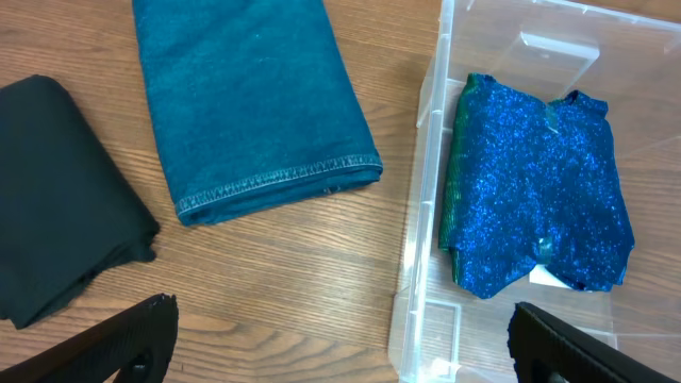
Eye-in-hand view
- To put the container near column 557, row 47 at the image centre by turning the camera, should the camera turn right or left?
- Right.
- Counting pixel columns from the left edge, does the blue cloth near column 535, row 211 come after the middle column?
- Yes.
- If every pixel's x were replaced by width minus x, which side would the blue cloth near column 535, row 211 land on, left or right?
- Left.
